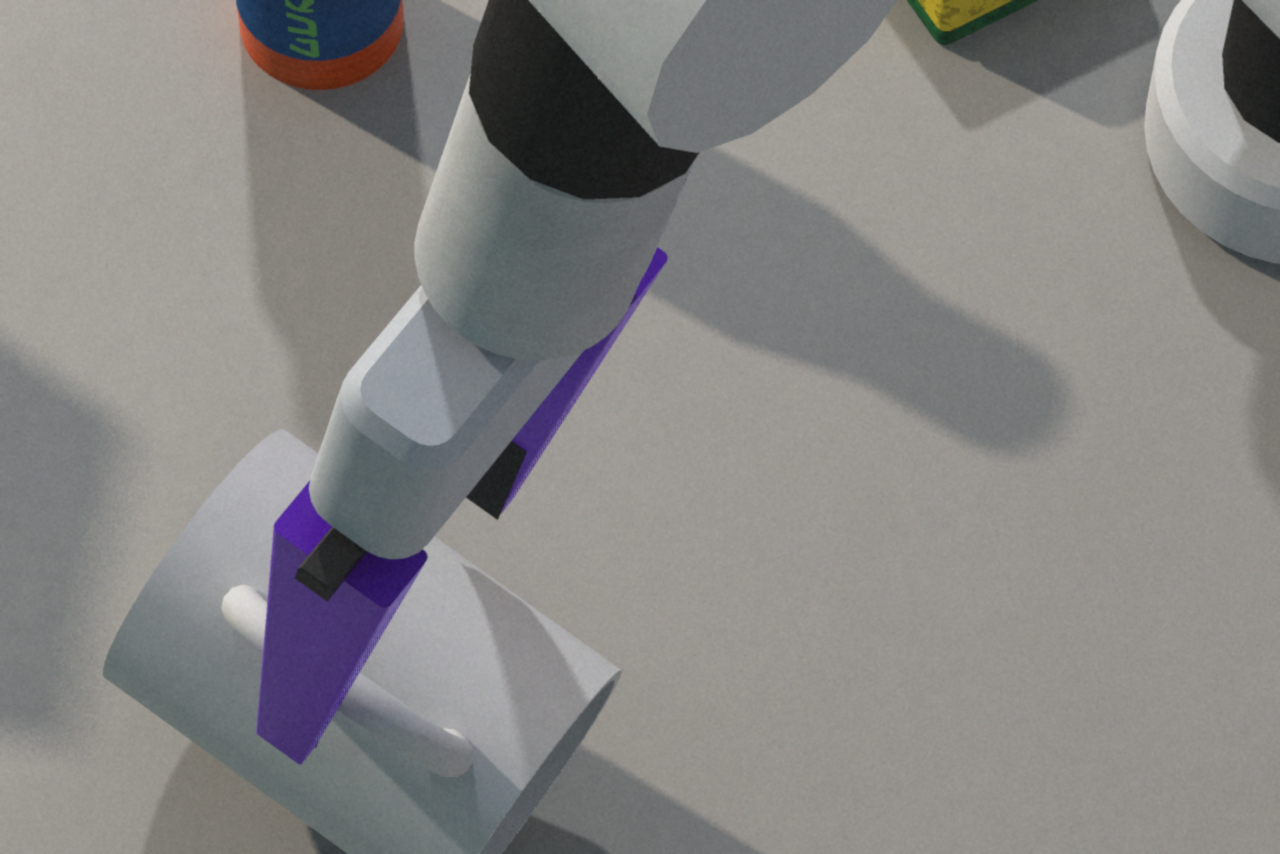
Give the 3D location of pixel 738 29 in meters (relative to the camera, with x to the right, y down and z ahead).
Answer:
(0.017, -0.068, 0.825)

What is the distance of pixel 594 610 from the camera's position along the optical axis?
4.019ft

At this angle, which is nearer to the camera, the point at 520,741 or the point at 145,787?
the point at 520,741

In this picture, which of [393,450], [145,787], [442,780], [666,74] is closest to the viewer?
[666,74]

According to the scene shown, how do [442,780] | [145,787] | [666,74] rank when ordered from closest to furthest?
[666,74] < [442,780] < [145,787]

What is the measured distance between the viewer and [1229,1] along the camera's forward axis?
4.165 feet

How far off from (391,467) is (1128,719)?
31.5 cm

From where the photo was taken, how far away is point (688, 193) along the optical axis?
1.282 m

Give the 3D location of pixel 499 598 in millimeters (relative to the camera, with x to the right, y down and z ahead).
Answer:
(-33, 41, 1146)

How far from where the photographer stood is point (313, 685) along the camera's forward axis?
3.473 feet

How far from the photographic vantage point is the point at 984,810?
1.200 m

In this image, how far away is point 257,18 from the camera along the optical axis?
1.275 m

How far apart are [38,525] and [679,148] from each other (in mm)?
427

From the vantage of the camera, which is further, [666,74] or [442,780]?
[442,780]

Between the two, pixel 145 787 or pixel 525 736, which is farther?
pixel 145 787

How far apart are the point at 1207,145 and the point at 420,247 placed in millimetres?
348

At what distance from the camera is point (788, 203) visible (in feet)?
4.201

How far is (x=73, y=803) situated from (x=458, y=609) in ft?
0.420

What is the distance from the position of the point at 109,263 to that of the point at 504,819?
0.637 feet

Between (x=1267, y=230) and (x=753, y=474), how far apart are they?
14.9cm

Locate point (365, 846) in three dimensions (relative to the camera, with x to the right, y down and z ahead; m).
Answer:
(-0.065, 0.099, 1.138)

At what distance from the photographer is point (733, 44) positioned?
0.829 m

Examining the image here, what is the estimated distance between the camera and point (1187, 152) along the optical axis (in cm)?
125.2
